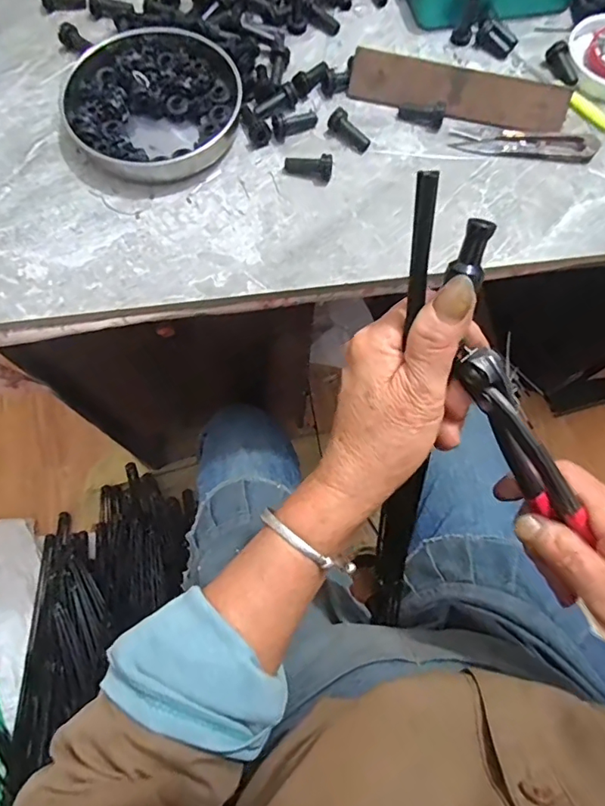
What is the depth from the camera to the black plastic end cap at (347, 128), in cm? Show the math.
Edges: (330, 114), (366, 150)
Actual size parallel to the image plane ≈ 4.1 cm
Size in pixels = √((366 − 330)² + (150 − 114)²) = 51 px
Focal length ≈ 500 px
Distance from the camera = focal length × actual size / size in pixels = 500 × 4.1 / 51 = 40.2 cm
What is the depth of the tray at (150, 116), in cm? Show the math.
Edges: (59, 105), (241, 105)
Actual size parallel to the image plane ≈ 14.8 cm
Size in pixels = 241 − 59 = 182 px
Distance from the camera = focal length × actual size / size in pixels = 500 × 14.8 / 182 = 40.7 cm
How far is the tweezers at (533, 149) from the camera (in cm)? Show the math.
Edges: (448, 144), (598, 150)
Actual size parallel to the image plane ≈ 12.5 cm
Size in pixels = √((598 − 448)² + (150 − 144)²) = 150 px
Distance from the camera = focal length × actual size / size in pixels = 500 × 12.5 / 150 = 41.7 cm
